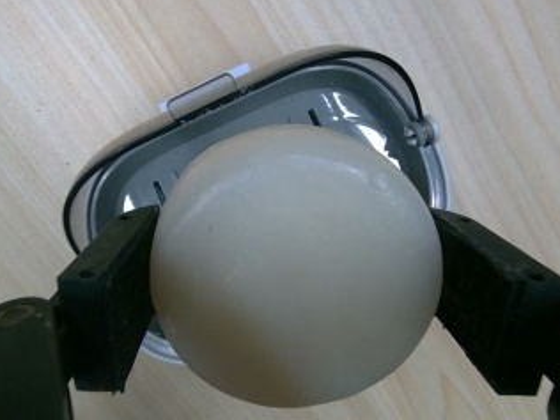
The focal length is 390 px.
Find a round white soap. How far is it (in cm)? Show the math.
Position in the image: (298, 270)
Edges: (151, 266), (440, 266)
Size in the image = 440 − 151 = 289 px
Physical size ≈ 6.1 cm
Depth = focal length × physical size ÷ size in the image = 390 × 6.1 ÷ 289 = 8.2 cm
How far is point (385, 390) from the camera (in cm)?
20.8
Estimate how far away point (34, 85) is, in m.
0.167
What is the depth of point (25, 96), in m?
0.167
